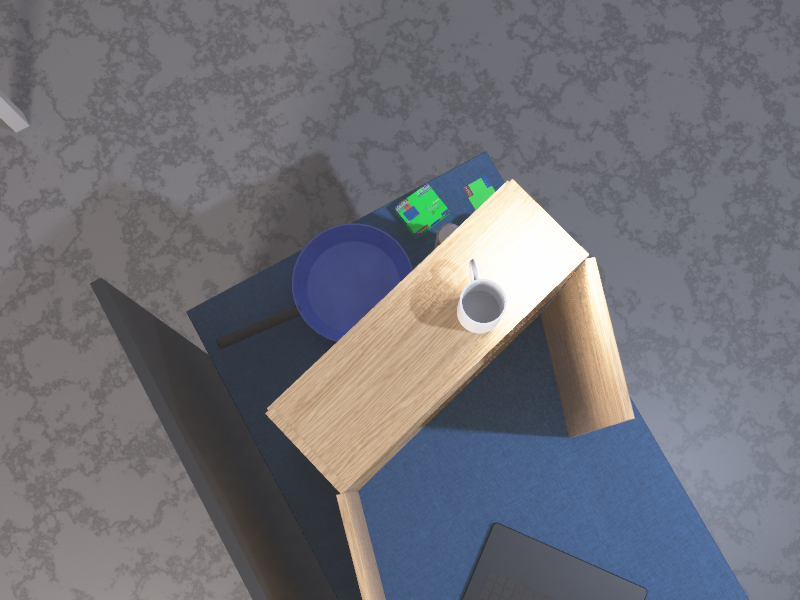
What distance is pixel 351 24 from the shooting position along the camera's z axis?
312.7cm

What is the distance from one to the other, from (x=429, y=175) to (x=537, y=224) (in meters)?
1.38

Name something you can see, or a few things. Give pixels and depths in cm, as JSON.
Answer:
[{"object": "mug", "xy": [480, 302], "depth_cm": 167.4}]

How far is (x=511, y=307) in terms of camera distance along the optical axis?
5.503ft

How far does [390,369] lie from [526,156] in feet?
5.02

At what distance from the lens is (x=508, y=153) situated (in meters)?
3.07

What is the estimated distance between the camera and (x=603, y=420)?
1818mm

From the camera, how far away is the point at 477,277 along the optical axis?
160.9 centimetres

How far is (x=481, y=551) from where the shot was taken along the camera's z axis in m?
2.15

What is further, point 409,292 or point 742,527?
point 742,527

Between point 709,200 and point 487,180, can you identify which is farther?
point 709,200

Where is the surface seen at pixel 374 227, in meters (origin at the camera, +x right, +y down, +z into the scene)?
(-0.050, -0.143, 2.219)

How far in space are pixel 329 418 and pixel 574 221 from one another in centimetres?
154.8

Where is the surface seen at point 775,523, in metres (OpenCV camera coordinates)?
(0.968, 0.576, 2.902)

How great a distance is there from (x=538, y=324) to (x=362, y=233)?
393 mm

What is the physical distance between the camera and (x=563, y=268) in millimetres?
1687

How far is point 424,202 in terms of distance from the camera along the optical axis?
2.25 m

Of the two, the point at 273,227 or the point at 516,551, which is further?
the point at 273,227
